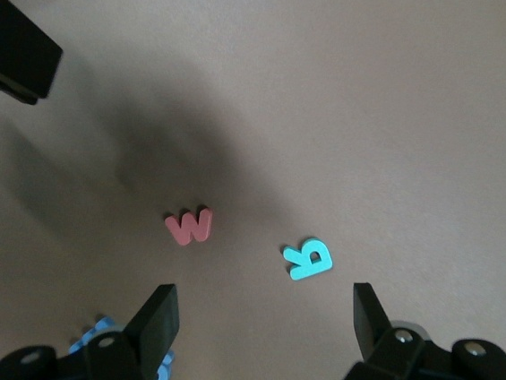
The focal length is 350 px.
**Question:** For this image, determine the depth of the red letter located at <189, 224>. Use centimetres. Round it.
**Answer:** 27

**Question:** For this image, determine the depth of the teal letter located at <307, 259>. Use centimetres. Round it.
**Answer:** 27

**Question:** For this image, determine the depth of the blue letter located at <98, 325>. Use centimetres. Round it.
**Answer:** 27

**Question:** How far off is the teal letter located at <307, 259> from the red letter located at <189, 224> in centimetres? Round it.
**Answer:** 10

**Question:** is the teal letter located at <307, 259> thinner than 5 cm across
Reply YES or NO.
**Answer:** YES

